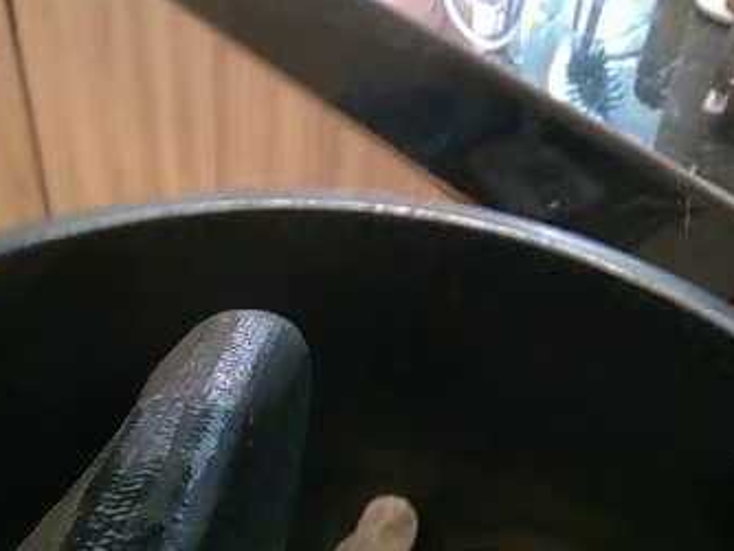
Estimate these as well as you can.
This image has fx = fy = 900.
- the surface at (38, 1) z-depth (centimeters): 103.7
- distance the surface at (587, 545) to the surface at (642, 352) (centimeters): 8.6
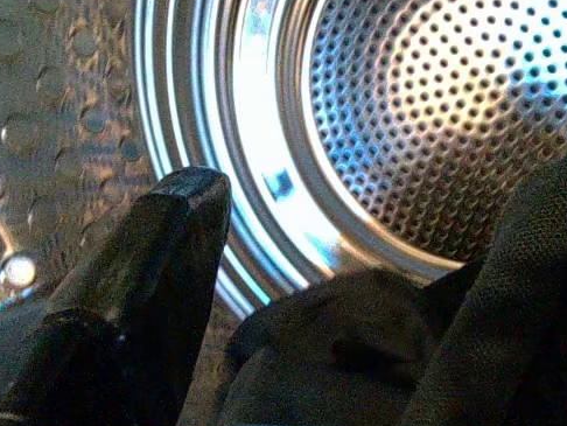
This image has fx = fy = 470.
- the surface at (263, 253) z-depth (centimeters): 46.8
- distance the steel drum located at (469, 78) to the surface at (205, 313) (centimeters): 38.0
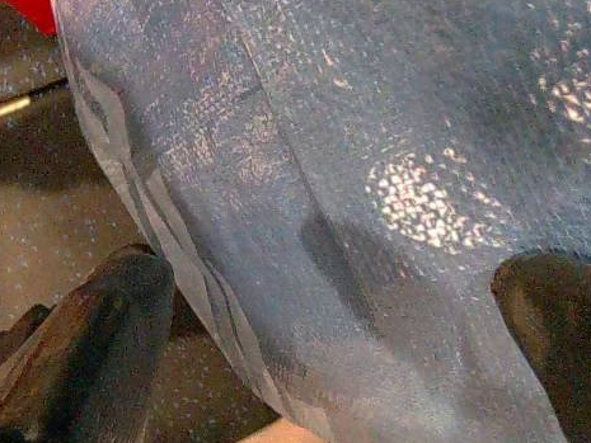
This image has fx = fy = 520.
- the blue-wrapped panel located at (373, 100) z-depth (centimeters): 11.5
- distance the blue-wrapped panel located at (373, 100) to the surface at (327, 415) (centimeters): 16.0
